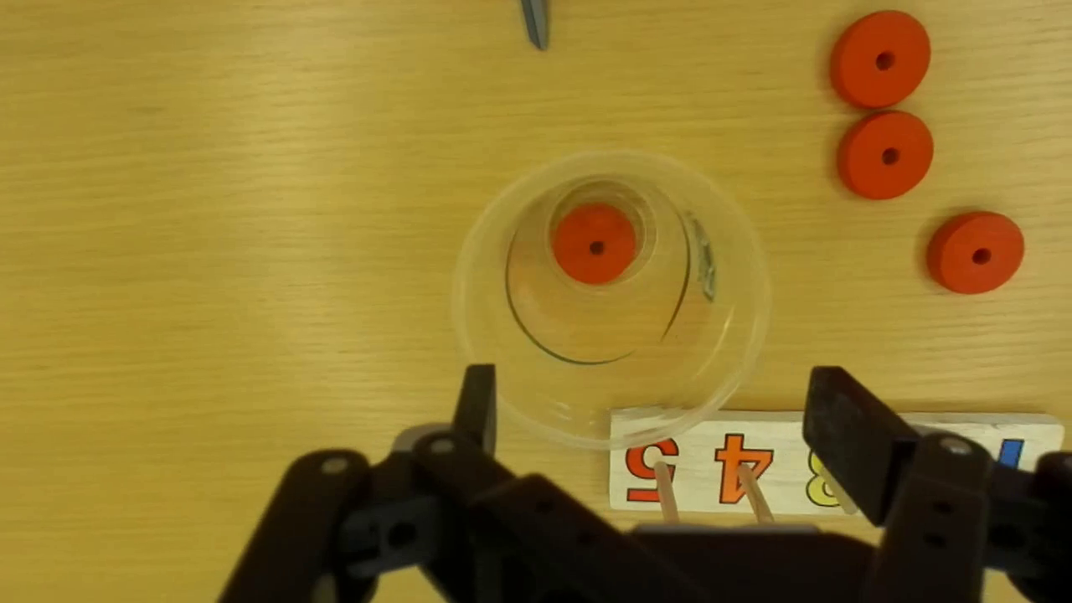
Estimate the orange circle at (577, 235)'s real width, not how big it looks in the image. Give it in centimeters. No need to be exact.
3 cm wide.
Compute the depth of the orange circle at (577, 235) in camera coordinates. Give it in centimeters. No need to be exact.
About 25 cm.
